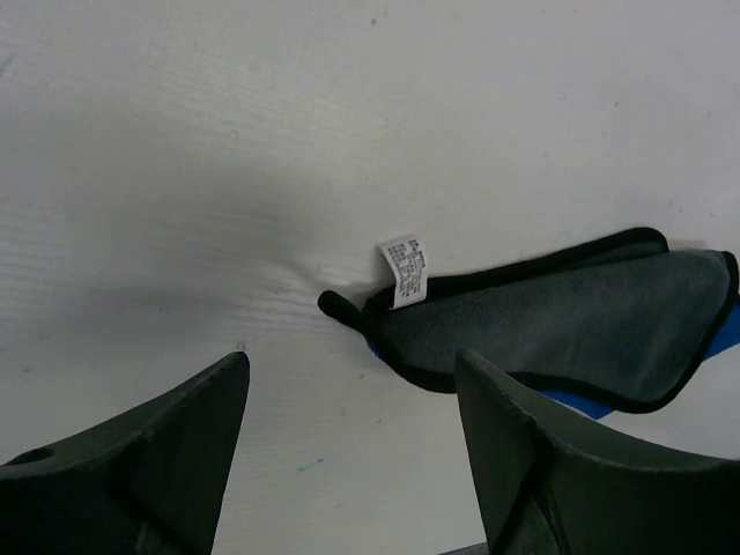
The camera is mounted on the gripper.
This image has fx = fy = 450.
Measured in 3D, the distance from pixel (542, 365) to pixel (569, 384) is 0.032 m.
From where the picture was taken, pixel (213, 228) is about 0.173 m away.
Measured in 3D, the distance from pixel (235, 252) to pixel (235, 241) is 0.005 m.
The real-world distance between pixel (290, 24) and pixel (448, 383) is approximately 0.172 m.
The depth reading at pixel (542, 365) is 0.266 m.
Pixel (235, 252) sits 0.180 m from the camera.
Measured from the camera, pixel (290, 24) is 0.165 m away.
